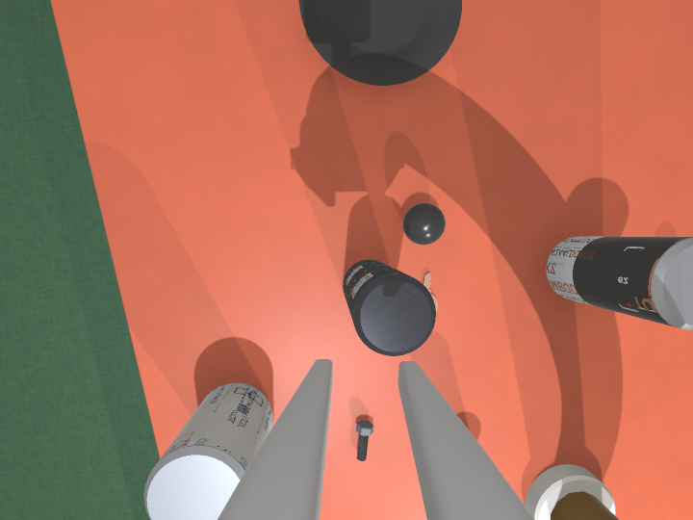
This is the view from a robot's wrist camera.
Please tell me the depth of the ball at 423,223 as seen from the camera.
The camera is 30.3 cm from the ball at 423,223.
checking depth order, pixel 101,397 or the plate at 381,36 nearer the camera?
The plate at 381,36 is nearer the lens.
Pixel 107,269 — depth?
The depth is 98.2 cm.
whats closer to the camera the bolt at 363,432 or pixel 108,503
That's the bolt at 363,432.
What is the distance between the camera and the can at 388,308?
Close to 21.0 cm.
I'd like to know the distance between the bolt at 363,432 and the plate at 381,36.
I get 38.7 cm.
